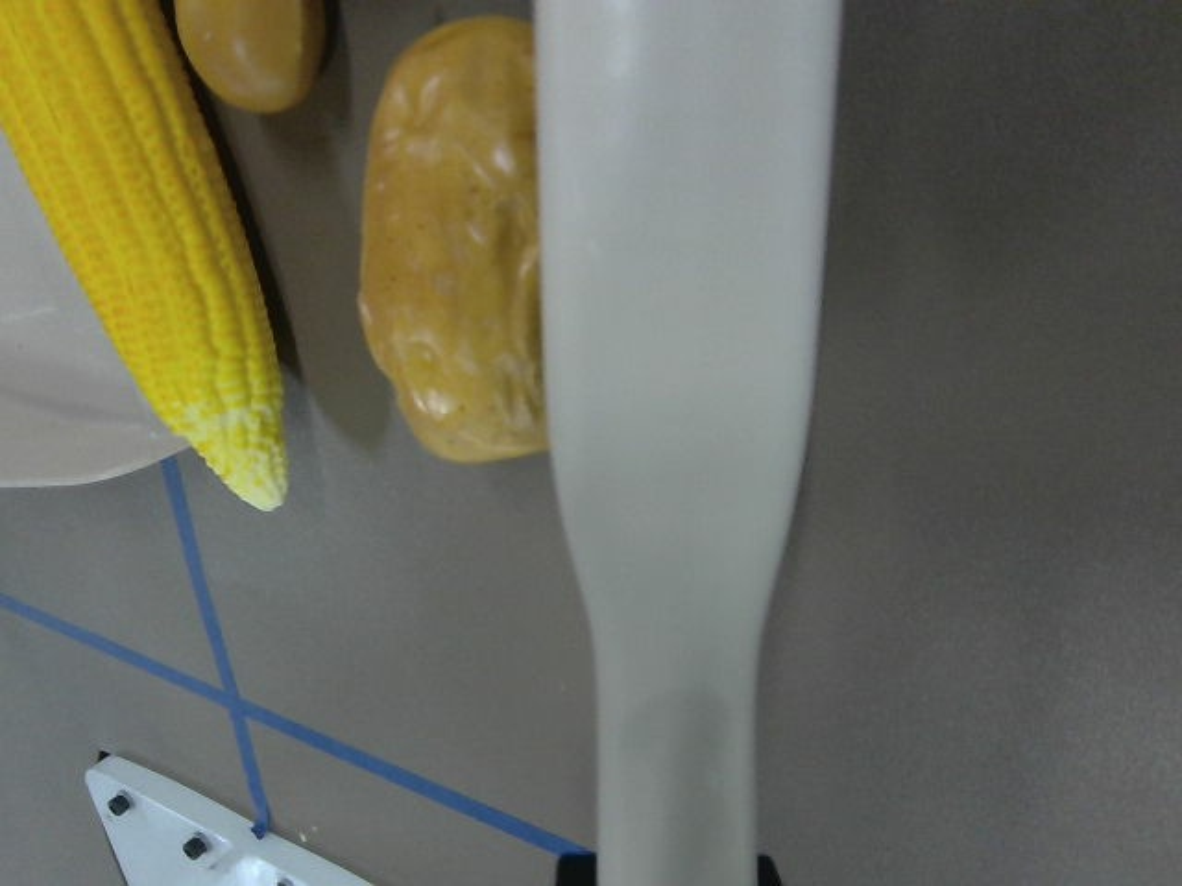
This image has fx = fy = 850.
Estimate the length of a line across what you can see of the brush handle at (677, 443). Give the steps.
Real size ≈ 3.2 cm
Opposite edges: (553, 443), (804, 443)
Size in the image = 804 - 553 = 251 px
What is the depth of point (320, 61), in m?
0.224
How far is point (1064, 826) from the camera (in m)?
0.207
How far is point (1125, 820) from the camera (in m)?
0.198
